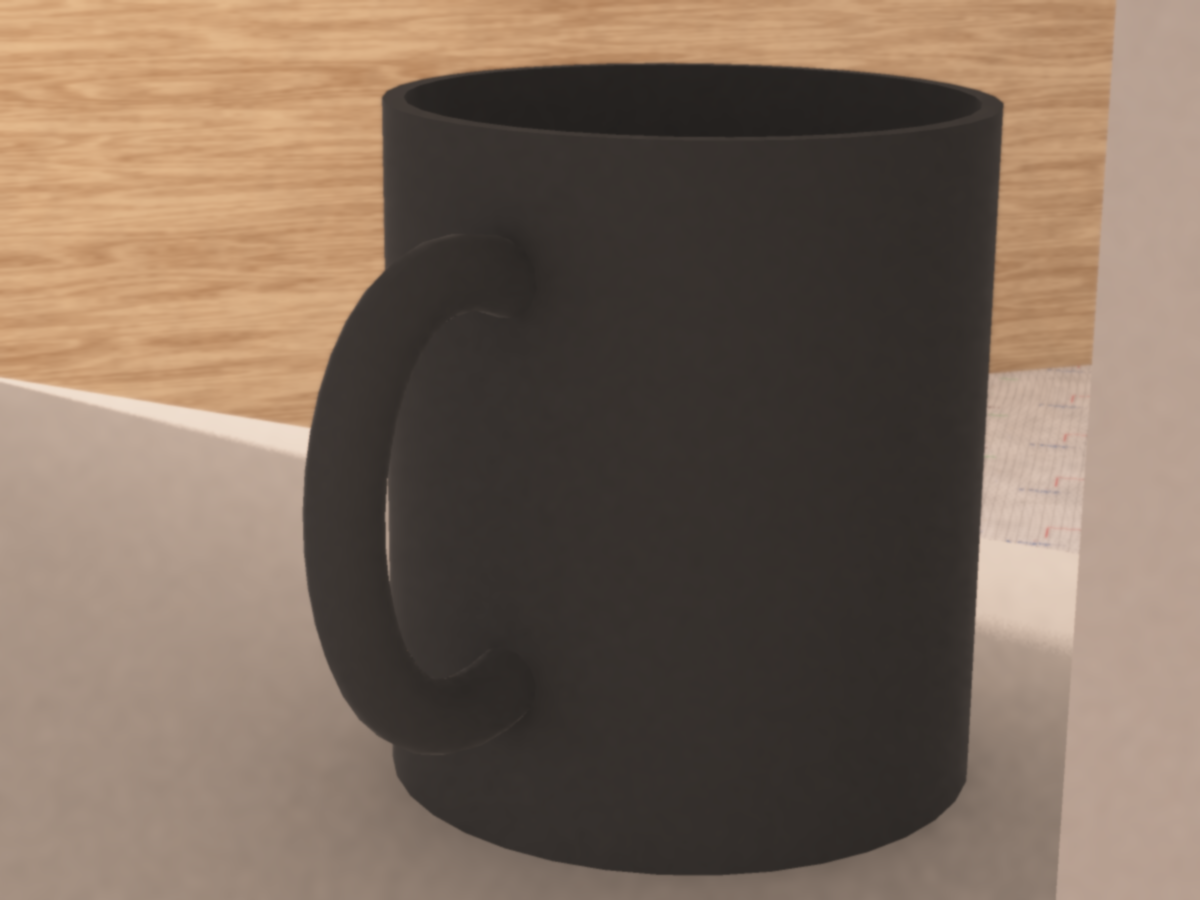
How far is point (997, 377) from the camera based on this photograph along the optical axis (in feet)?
15.375

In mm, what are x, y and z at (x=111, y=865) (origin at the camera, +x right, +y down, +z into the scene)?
(-66, 56, 316)

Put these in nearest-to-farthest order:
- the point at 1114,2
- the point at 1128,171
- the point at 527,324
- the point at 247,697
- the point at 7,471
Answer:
the point at 1128,171 → the point at 527,324 → the point at 247,697 → the point at 7,471 → the point at 1114,2

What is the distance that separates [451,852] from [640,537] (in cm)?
5.4

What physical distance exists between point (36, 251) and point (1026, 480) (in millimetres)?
1729

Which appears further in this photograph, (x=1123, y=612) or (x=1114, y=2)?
(x=1114, y=2)

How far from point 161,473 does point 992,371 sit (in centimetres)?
431.5

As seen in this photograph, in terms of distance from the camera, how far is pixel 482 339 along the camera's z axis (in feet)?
1.002

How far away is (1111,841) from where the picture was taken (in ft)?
0.554

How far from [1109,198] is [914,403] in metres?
0.151

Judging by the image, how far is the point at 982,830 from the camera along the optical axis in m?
0.329

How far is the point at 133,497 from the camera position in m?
0.481

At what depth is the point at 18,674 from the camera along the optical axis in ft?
1.261

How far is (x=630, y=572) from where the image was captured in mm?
304

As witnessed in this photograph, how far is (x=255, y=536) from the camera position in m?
0.457

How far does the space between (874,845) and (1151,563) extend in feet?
0.548

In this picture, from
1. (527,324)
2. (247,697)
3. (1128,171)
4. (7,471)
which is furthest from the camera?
(7,471)

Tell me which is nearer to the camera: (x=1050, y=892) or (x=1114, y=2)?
(x=1050, y=892)

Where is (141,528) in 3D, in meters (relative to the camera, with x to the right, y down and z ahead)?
(-0.090, 0.015, 0.461)

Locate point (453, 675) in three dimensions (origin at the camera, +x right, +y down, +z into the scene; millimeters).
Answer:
(-19, 30, 310)

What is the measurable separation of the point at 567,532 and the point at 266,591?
0.438ft

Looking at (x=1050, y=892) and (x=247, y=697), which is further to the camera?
(x=247, y=697)

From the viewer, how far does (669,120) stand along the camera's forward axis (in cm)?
37.1
